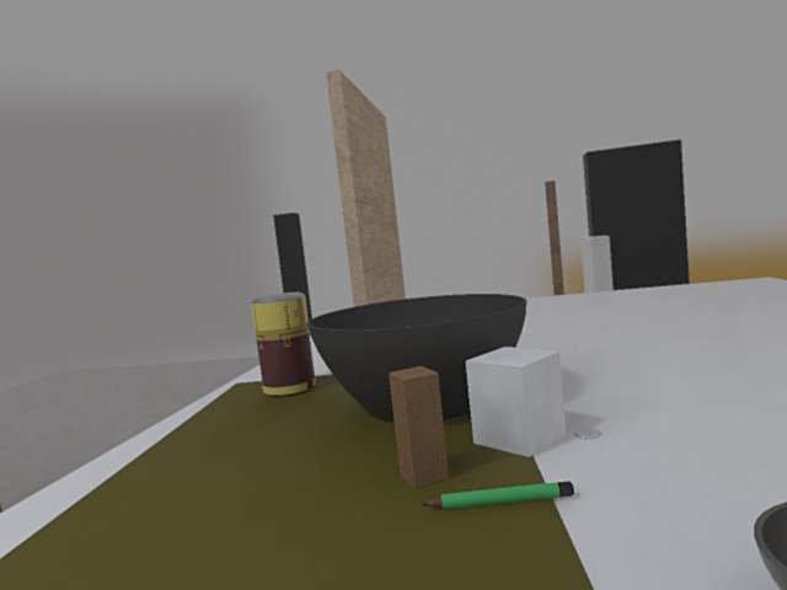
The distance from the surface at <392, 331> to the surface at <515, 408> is 117 millimeters.
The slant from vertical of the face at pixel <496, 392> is 0°.
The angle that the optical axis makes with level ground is 6°.
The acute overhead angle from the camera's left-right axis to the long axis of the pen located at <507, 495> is 0°.
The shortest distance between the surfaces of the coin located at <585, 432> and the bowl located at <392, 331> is 88 millimeters.
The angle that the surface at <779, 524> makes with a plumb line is 15°.
